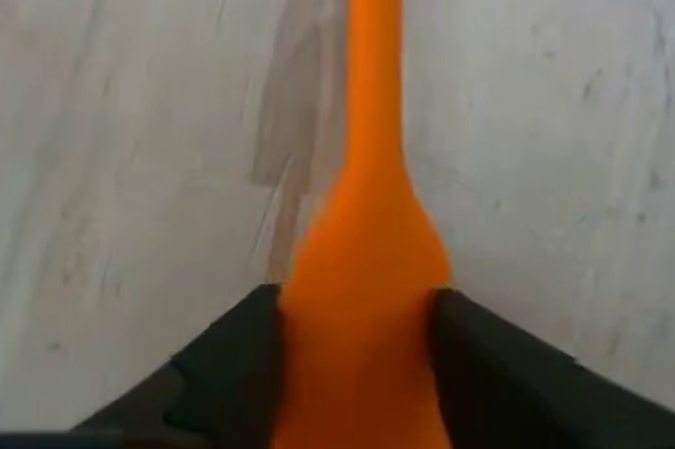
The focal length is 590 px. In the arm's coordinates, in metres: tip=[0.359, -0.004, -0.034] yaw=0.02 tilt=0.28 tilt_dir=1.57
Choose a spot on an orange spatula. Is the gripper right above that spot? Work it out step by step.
Orange spatula: at (364, 314)
Where the gripper would land: (355, 312)
Gap right in the image ~ 0.000 m
Gap up in the image ~ 0.003 m
Image right, in the arm's axes = (cos(yaw), sin(yaw)) = (cos(0.02), sin(0.02)) = (1.000, 0.020)
Image up, in the arm's axes = (-sin(yaw), cos(yaw)) = (-0.020, 1.000)
Move = gap right * image right + gap up * image up = 0.000 * (1.000, 0.020) + 0.003 * (-0.020, 1.000) = (0.000, 0.003) m
New position = tip + move = (0.359, -0.004) + (0.000, 0.003) = (0.359, -0.001) m
Distance to move = sqrt(0.000**2 + 0.003**2) = 0.003 m
Lined up (within 0.02 m)? 0.003 < 0.02, so yes
